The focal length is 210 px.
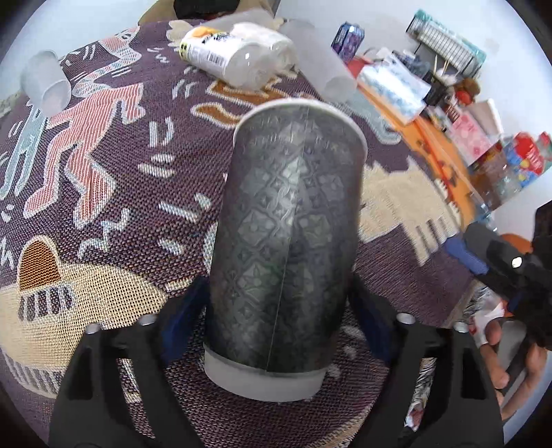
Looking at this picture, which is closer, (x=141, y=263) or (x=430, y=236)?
(x=141, y=263)

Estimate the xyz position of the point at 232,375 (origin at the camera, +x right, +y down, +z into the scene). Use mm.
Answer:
(-20, 69, 75)

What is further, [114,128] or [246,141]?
[114,128]

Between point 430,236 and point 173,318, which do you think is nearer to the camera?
point 173,318

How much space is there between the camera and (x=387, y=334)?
0.06m

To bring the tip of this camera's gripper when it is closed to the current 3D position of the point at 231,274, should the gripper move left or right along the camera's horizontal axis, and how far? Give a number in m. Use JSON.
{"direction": "left", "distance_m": 0.019}

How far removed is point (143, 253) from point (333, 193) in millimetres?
125

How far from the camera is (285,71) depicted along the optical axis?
0.28 m

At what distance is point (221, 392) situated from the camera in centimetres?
10.0

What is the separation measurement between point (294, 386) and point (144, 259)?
11.9 centimetres

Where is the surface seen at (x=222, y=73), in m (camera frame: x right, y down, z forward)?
(-0.062, -0.171, 0.197)

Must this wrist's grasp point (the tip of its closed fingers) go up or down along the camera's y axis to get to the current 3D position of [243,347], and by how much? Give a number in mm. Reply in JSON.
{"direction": "down", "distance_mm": 18}

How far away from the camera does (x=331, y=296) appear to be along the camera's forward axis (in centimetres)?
8.6

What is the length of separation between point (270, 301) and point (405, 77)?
0.46 metres

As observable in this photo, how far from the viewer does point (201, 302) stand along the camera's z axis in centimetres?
9.7

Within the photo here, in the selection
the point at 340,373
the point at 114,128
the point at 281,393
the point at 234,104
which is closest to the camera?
the point at 281,393

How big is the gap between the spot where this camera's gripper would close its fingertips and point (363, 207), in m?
0.12

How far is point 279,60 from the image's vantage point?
245 mm

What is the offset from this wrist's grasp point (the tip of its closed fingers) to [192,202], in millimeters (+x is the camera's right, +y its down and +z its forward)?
(-62, -48, 19)

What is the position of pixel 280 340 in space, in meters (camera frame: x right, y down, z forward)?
(0.002, 0.048, 0.076)

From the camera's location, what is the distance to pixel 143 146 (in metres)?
0.16

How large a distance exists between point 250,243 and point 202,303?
0.144ft

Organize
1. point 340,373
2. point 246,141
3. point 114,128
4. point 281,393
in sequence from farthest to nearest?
1. point 114,128
2. point 340,373
3. point 246,141
4. point 281,393

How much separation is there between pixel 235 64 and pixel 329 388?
0.32 metres

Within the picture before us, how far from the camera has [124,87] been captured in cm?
18.3

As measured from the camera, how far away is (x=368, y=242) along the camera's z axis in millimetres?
179
